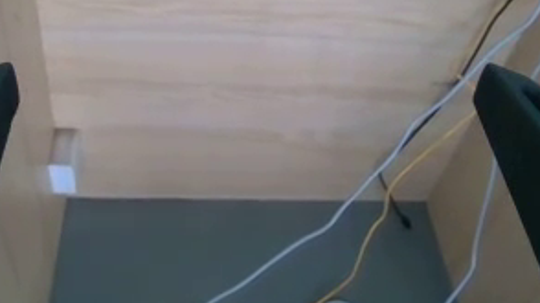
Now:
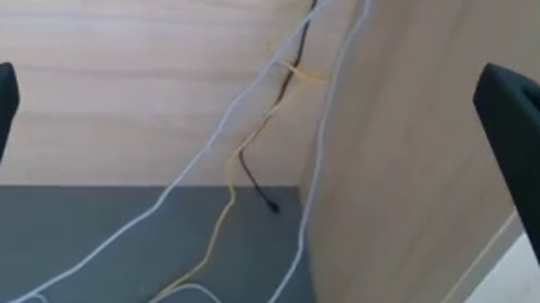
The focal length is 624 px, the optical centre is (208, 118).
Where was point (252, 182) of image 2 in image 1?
[389, 197]
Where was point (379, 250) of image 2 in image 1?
out of view
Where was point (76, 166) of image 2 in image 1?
[209, 181]
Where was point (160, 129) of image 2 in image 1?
[303, 144]
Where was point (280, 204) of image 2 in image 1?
[411, 220]
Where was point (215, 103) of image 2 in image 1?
[363, 119]
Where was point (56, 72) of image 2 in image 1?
[214, 89]
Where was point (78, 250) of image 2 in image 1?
[218, 267]
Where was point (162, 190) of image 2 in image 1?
[291, 204]
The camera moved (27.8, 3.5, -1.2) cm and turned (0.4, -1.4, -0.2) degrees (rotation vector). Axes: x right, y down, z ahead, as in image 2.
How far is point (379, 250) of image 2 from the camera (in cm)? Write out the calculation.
In image 1: out of view, so can't triangulate
Depth ≈ 83.0 cm
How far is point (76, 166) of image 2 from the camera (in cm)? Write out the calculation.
In image 1: (209, 181)
Lens distortion: small
Without the rotation = (209, 181) rotated by (-0.4, 1.4, 0.2) degrees = (224, 185)
Shift in x = 224 - 76 = 148 px
Pixels from centre = 224 - 208 = 16 px
Depth = (focal length * move right - pixels from centre * move ahead) / shift = (624 * 27.8 - 16 * (-1.2)) / 148 = (17347.2 - (-19.2)) / 148 = 17366.4 / 148 = 117.3 cm
